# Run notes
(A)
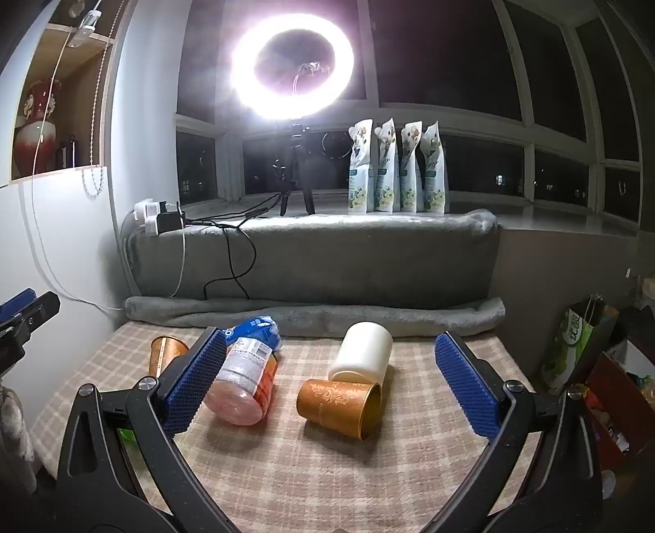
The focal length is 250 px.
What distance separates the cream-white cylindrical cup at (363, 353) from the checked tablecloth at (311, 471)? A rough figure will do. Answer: About 0.16 m apart.
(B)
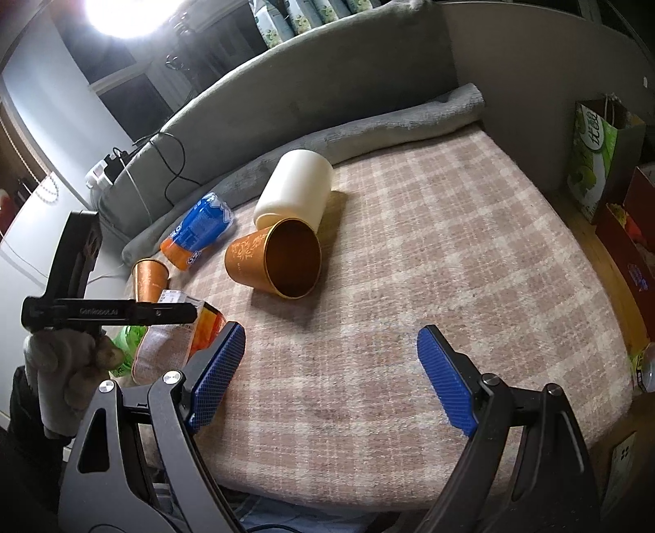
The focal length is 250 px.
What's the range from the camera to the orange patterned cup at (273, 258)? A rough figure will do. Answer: The orange patterned cup at (273, 258) sits about 0.25 m away.
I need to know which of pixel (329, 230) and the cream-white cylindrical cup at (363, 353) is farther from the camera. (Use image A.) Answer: That's pixel (329, 230).
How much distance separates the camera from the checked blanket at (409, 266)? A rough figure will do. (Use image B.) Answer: The depth is 0.21 m.
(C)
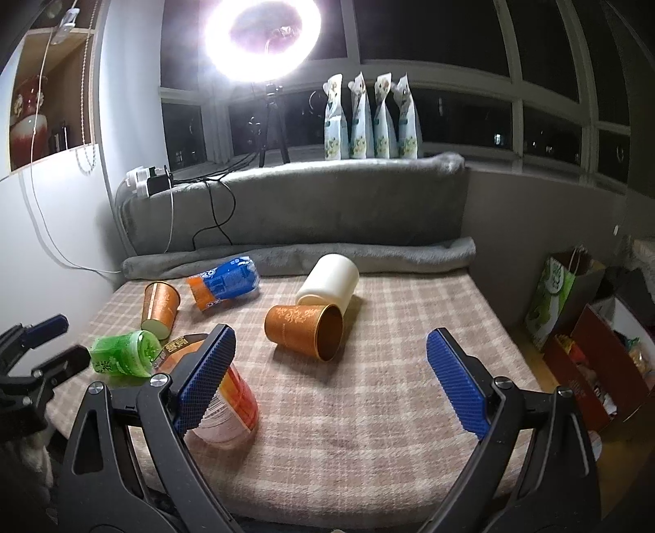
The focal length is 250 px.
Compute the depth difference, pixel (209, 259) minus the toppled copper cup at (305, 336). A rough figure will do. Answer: Approximately 0.24 m.
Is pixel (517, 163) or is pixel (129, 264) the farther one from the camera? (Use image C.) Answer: Pixel (517, 163) is the more distant one.
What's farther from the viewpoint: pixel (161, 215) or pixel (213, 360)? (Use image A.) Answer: I'd go with pixel (161, 215).
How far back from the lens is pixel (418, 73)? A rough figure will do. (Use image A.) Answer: 0.93 m or so.
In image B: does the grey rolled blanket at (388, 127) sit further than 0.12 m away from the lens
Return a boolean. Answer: true
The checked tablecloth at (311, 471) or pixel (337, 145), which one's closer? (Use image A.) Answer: The checked tablecloth at (311, 471) is closer to the camera.
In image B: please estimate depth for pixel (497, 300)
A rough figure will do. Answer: Around 0.15 m.
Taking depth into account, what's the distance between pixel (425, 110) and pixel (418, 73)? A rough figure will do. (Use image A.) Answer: ~0.21 m
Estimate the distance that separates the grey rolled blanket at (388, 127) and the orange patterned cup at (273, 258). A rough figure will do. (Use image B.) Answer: I'd say 0.22 m.
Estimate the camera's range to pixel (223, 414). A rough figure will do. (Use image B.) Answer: It's 0.19 m away.
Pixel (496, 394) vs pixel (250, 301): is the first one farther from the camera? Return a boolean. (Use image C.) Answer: false
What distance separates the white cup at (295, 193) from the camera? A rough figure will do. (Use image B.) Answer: It's about 0.24 m away.
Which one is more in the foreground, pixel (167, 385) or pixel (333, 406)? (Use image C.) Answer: Pixel (167, 385) is the nearer one.
